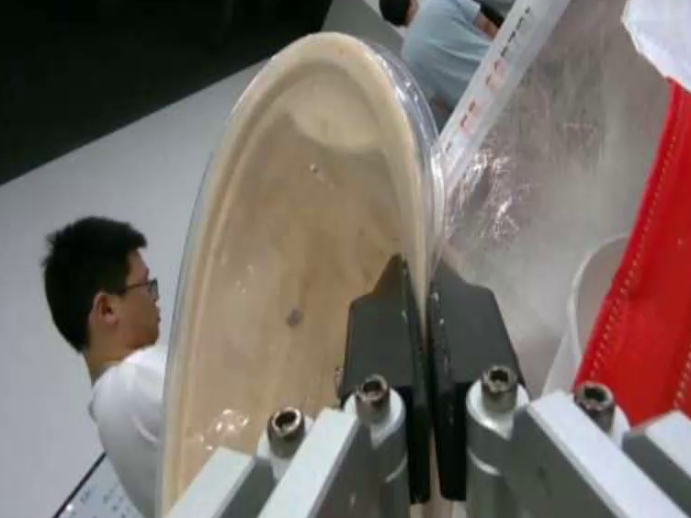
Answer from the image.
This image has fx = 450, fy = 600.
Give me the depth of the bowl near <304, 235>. It's 20.4 centimetres away.
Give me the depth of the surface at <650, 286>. It's 9.2 centimetres away.
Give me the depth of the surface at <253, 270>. It's 21.4 centimetres away.
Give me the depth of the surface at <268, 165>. It's 20.0 centimetres away.
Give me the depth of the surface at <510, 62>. It's 31.7 centimetres away.
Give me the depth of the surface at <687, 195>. It's 9.3 centimetres away.
